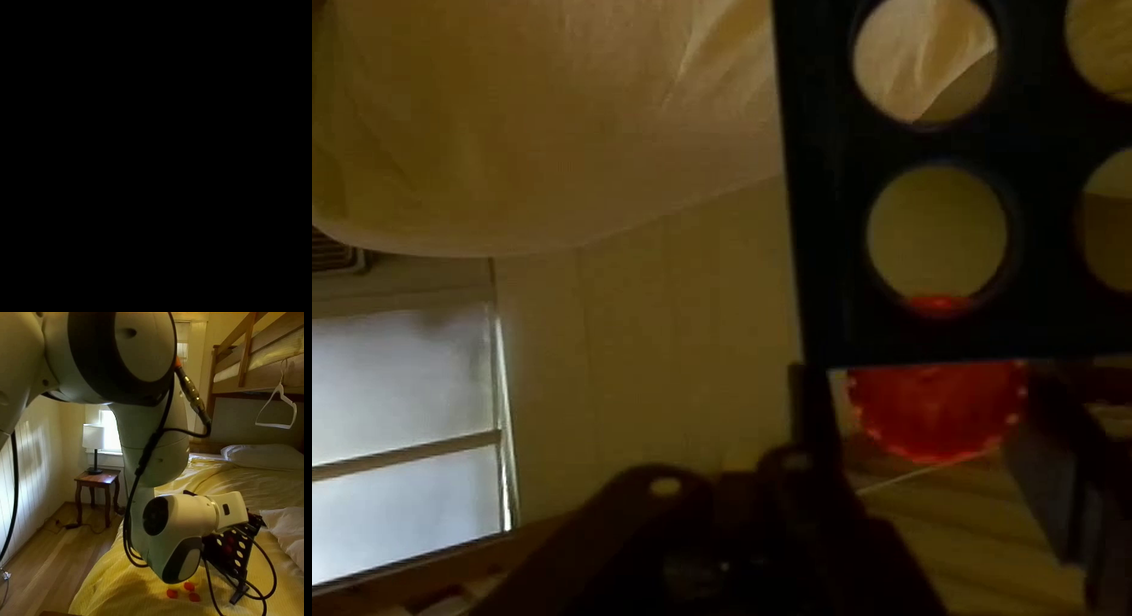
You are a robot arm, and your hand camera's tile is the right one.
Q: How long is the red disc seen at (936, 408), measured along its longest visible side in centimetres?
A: 3.0
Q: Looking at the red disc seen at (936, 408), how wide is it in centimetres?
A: 1.7
